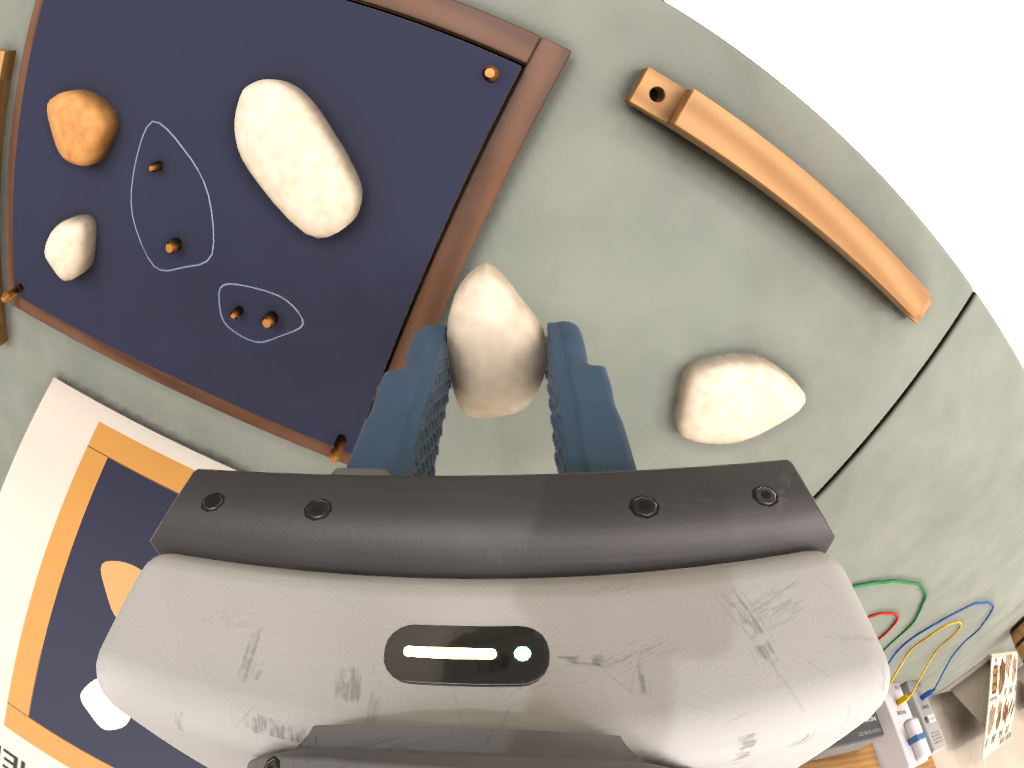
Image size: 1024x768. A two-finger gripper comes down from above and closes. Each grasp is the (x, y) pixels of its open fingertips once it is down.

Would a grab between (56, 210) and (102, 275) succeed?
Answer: Yes

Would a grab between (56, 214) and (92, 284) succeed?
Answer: Yes

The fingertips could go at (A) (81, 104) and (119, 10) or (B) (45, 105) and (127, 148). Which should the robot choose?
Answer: B

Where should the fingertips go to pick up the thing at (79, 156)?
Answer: [[65, 164], [104, 75]]

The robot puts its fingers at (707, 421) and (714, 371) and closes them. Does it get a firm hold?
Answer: No

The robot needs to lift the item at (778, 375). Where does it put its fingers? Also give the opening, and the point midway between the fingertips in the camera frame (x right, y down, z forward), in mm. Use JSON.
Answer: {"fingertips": [[729, 445], [756, 337]], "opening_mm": 75, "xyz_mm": [133, 6, 261]}

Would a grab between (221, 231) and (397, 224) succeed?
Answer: No

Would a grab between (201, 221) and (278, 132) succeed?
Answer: No

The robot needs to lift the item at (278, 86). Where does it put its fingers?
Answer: [[251, 195], [352, 116]]

